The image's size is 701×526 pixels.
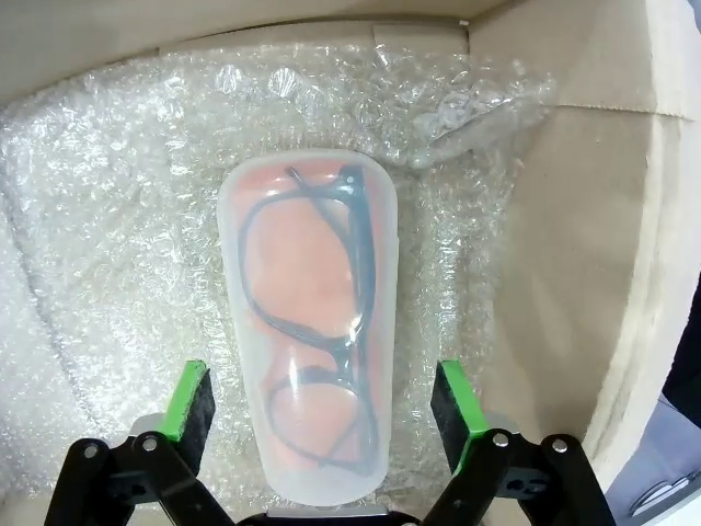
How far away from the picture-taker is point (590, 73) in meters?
0.08

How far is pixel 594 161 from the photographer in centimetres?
8.5

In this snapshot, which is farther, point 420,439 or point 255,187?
point 420,439

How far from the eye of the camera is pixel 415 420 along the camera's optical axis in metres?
0.18

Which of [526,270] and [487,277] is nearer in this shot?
[526,270]

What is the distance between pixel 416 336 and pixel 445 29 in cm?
12.5

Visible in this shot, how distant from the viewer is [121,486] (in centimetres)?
8.2

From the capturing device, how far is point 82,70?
11.3 cm

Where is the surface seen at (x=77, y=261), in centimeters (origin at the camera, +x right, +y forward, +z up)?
(-12.0, 14.5, 0.4)

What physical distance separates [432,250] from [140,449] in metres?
0.12

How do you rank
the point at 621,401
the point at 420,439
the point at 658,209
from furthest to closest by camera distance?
the point at 420,439, the point at 621,401, the point at 658,209

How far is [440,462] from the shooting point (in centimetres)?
19.3

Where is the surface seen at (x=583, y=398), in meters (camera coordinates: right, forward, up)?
(0.070, 0.100, -0.038)

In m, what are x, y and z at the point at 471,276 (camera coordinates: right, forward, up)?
(0.047, 0.150, -0.002)

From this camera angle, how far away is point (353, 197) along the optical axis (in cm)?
12.8

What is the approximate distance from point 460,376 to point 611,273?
0.06 m

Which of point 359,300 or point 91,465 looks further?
point 359,300

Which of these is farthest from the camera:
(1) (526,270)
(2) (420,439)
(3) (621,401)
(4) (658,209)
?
(2) (420,439)

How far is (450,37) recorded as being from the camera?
0.436 feet

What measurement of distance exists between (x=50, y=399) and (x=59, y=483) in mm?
149

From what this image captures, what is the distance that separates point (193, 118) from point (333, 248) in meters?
0.07

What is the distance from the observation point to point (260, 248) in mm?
139

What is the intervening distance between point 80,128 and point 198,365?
10.4 centimetres
